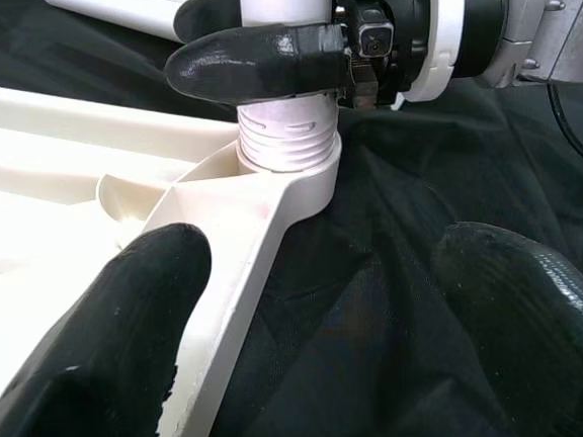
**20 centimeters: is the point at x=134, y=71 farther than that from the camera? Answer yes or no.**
Yes.

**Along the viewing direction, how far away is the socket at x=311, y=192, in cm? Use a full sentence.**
Seen from the camera, the socket at x=311, y=192 lies at a depth of 21.1 centimeters.

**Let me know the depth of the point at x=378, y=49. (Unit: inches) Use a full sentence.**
The distance between the lens and the point at x=378, y=49 is 5.7 inches.

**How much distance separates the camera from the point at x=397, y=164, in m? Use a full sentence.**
Measured from the camera, the point at x=397, y=164 is 0.253 meters away.

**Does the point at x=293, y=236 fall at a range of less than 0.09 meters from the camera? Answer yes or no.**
No.

